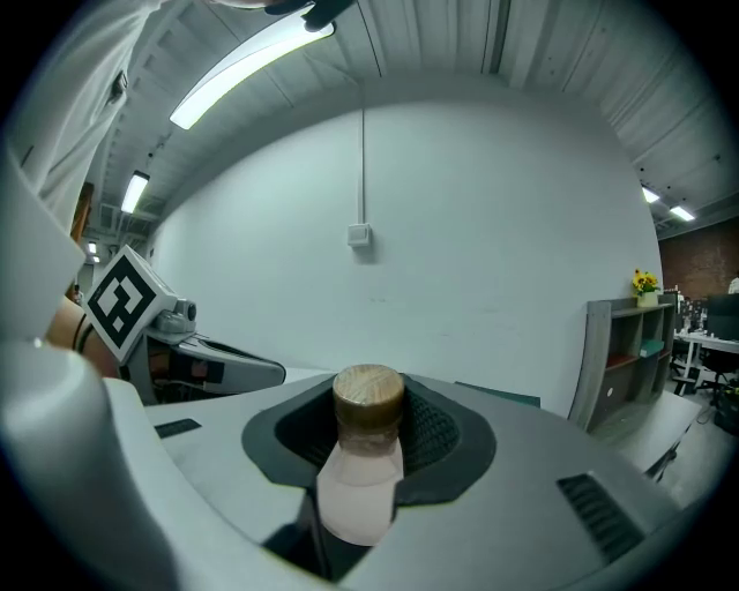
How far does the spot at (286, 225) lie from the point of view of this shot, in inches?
roughly 32.7 inches
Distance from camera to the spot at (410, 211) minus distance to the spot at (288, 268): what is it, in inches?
roughly -5.9 inches
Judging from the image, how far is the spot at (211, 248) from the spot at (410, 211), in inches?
roughly 55.7 inches
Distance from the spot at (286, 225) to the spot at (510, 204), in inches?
roughly 41.2 inches
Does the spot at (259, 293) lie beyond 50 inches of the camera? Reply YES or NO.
NO
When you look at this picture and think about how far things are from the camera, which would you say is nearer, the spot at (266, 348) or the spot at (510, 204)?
the spot at (510, 204)
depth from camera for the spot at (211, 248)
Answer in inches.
roughly 41.0 inches
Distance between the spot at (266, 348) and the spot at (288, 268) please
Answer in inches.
roughly 17.7 inches
